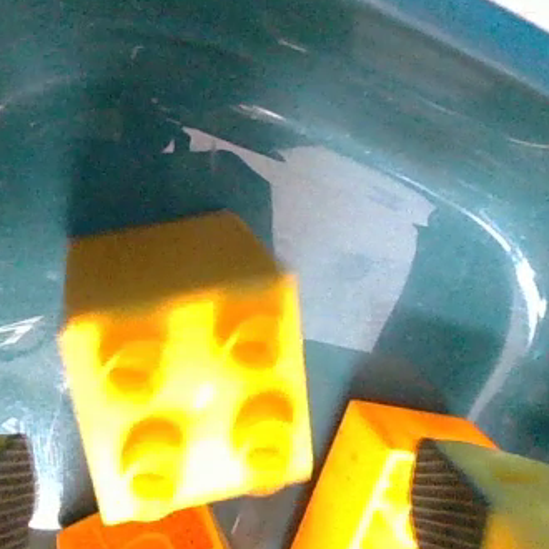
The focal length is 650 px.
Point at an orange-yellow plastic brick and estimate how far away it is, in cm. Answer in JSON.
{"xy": [182, 335], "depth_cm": 8.6}
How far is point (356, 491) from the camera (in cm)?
13.1
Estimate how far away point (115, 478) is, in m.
0.09
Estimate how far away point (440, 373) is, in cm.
14.7
